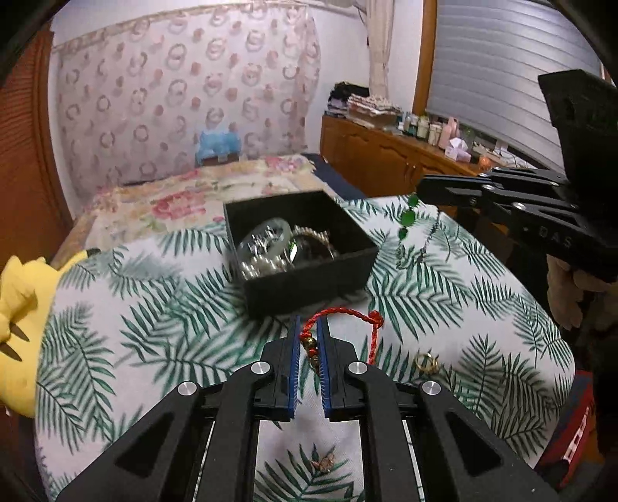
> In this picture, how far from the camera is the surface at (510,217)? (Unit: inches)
About 3.4 inches.
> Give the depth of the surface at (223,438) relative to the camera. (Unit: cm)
4.7 centimeters, roughly.
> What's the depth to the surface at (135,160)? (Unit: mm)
Maybe 1432 millimeters.
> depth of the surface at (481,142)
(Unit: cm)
118.8 centimeters.
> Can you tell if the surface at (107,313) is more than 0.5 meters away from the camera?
no
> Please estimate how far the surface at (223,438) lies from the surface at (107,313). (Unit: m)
Straight line: 0.244 meters.
